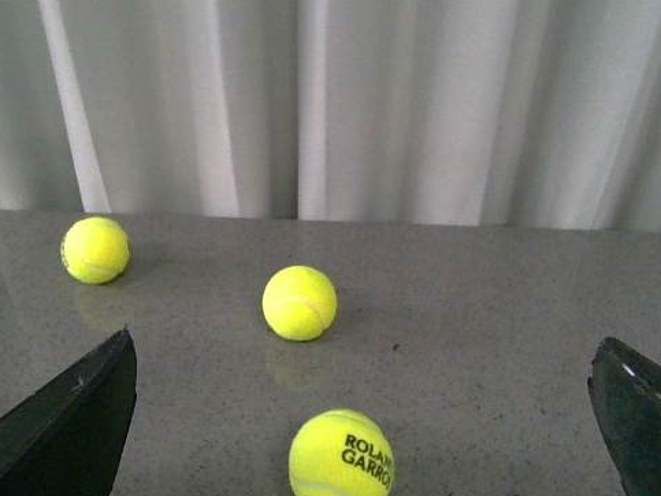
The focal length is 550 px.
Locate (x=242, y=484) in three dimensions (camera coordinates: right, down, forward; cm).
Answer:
(-6.1, 16.5, 38.3)

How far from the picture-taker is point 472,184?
26.83 inches

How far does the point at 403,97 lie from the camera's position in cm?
64.4

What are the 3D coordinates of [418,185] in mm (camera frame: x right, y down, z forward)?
(112, -80, 704)

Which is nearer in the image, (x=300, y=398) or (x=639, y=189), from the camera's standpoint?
(x=300, y=398)

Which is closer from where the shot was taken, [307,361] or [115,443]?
[115,443]

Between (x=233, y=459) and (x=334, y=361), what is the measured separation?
0.426 ft

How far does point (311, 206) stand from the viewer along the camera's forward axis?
0.70 meters

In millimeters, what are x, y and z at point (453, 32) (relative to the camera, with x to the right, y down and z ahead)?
(133, -233, 585)

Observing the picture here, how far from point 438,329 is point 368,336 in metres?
0.07

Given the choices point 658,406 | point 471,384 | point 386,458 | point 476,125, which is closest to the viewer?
point 658,406

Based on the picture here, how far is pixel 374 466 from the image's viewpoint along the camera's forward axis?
0.34 metres

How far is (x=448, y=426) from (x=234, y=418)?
0.17 meters

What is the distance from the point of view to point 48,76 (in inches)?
24.30

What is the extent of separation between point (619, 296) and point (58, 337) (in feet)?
1.87

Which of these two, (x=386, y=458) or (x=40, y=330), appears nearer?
(x=386, y=458)

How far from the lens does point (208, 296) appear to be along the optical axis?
0.56 meters

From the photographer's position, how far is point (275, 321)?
0.49 metres

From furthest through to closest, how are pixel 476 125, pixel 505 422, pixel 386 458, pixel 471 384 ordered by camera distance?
pixel 476 125 > pixel 471 384 > pixel 505 422 > pixel 386 458

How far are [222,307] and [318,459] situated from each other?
0.808ft

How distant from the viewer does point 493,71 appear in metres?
0.59

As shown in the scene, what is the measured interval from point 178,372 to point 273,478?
13.6 centimetres

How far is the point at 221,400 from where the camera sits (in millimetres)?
447
